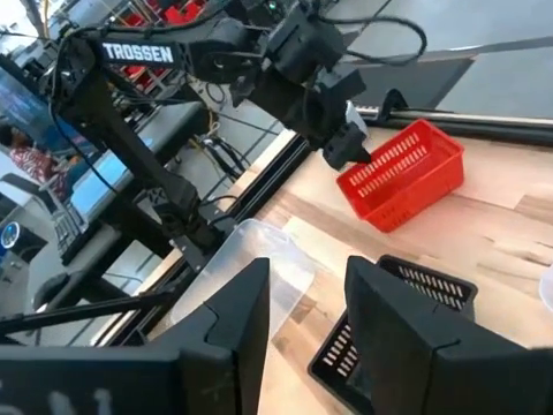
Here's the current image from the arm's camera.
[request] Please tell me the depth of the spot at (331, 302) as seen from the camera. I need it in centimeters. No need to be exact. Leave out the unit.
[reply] 50
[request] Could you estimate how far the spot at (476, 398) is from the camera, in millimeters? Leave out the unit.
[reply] 52
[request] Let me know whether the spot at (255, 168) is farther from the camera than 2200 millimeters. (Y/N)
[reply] N
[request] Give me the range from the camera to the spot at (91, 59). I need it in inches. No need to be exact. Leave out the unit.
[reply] 20
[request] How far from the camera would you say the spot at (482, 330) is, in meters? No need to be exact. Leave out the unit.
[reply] 0.06
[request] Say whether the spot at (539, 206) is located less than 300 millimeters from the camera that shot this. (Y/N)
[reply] N
